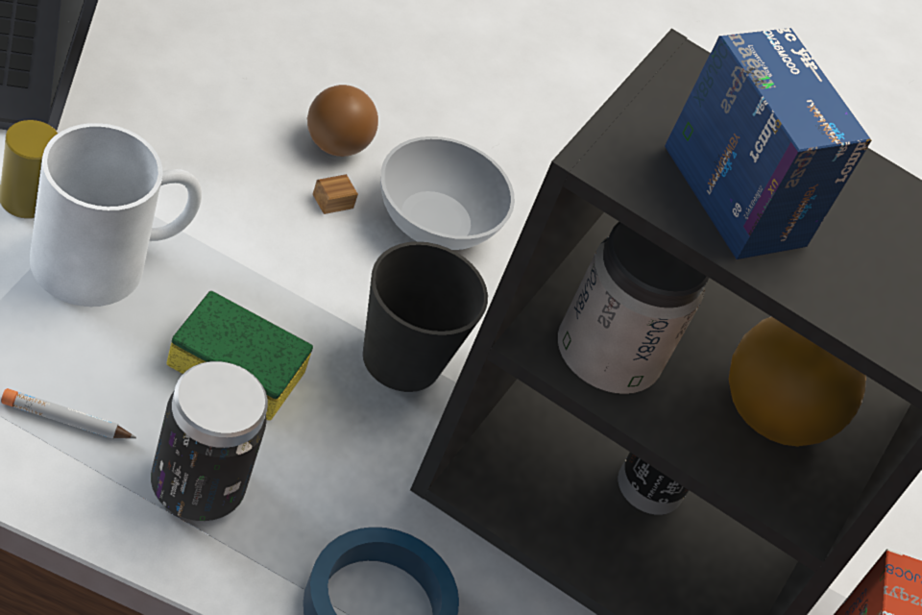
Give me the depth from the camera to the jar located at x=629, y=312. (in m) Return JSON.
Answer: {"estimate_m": 1.08}
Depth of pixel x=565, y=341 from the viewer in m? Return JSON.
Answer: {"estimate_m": 1.14}
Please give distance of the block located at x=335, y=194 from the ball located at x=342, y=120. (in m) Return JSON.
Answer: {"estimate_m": 0.06}
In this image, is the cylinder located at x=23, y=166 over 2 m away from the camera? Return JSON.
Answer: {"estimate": false}
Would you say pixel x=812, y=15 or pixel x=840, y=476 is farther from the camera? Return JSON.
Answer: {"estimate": "pixel x=812, y=15"}
